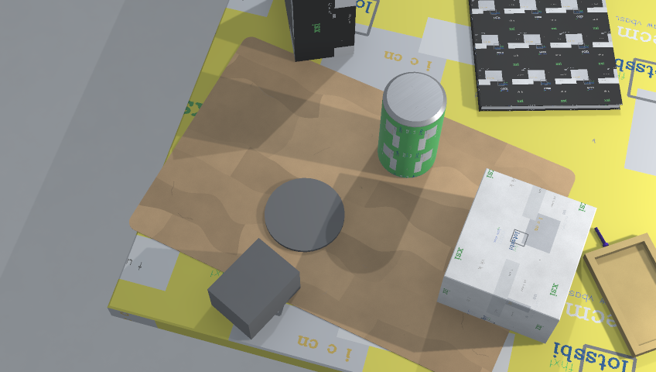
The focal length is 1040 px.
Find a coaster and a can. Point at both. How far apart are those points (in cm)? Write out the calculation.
Coaster: pixel (304, 215), depth ≈ 114.0 cm
Can: pixel (411, 124), depth ≈ 105.8 cm
Gap in the image plane ≈ 14.5 cm
Depth gap = 114.0 - 105.8 = 8.2 cm
Distance = √(gap in the image plane² + depth gap²) = √(14.5² + 8.2²) = 16.7 cm
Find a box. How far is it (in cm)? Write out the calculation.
Location: (517, 256)
Edge pixels: (492, 322), (541, 188)
Apparent size = √((541 - 492)² + (322 - 188)²) = 143 px
Actual size ≈ 14.7 cm
Depth = focal length × actual size / apparent size = 1040 × 14.7 / 143 = 106.9 cm
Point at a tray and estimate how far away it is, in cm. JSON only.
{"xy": [629, 289], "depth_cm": 110.4}
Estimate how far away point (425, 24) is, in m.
1.259
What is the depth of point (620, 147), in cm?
118.4
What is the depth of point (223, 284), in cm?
105.8
